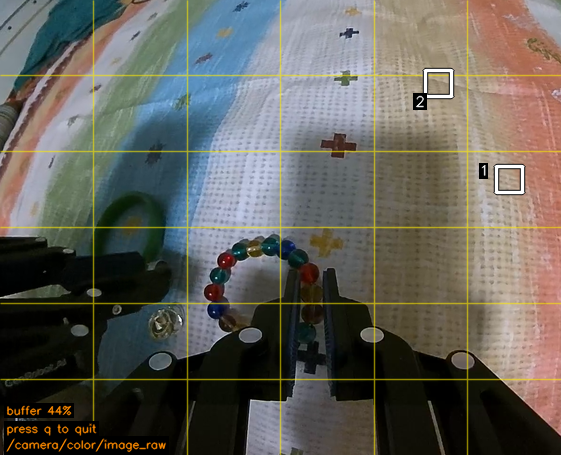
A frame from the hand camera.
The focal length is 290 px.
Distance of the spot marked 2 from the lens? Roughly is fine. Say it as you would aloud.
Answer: one hundred fifty-seven millimetres
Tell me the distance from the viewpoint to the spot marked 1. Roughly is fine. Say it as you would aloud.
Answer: one hundred twenty-three millimetres
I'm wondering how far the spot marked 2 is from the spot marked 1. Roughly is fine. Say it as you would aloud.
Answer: eighty-two millimetres
